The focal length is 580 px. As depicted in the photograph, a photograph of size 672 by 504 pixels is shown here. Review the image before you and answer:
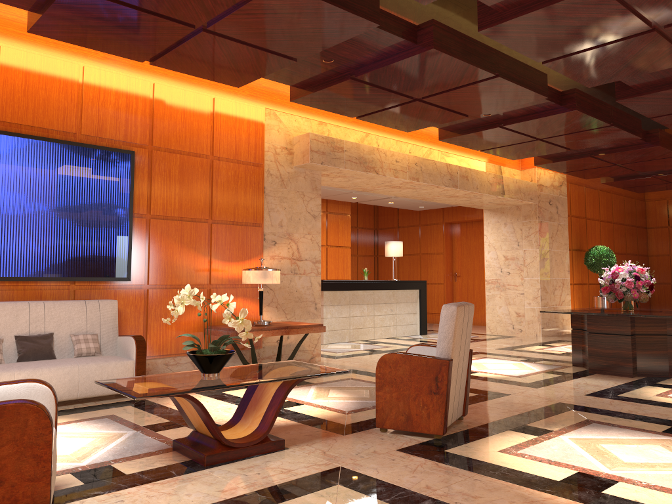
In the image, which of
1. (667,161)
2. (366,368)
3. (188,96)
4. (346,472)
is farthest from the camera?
(667,161)

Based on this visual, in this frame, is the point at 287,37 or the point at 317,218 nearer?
the point at 287,37

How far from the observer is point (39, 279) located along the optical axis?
577 cm

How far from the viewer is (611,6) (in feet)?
15.0

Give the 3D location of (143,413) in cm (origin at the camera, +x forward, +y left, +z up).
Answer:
(500, 165, -158)

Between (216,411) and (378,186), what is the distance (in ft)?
18.4

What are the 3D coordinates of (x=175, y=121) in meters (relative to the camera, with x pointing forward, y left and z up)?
(6.95, 1.92, 1.29)

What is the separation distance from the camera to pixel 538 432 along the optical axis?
4.35 meters

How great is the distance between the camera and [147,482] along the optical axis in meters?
3.28

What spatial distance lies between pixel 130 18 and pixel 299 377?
3.21m

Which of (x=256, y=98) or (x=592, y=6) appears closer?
(x=592, y=6)

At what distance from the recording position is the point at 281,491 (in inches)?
123

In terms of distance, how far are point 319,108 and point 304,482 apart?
497 cm

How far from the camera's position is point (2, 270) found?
18.2 feet

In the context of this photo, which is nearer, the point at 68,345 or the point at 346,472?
the point at 346,472

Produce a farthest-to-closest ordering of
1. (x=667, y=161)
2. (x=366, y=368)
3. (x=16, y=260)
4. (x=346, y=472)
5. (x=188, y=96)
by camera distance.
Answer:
(x=667, y=161)
(x=366, y=368)
(x=188, y=96)
(x=16, y=260)
(x=346, y=472)

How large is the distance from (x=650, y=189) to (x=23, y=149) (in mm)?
13209

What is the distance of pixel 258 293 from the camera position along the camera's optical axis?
695 cm

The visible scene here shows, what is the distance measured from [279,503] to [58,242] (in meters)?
4.09

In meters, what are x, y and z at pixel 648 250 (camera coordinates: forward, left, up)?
(16.85, -9.06, -0.63)

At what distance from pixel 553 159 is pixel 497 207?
2.21 m

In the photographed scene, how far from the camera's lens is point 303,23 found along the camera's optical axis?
4.89 m

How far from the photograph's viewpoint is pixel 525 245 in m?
12.2
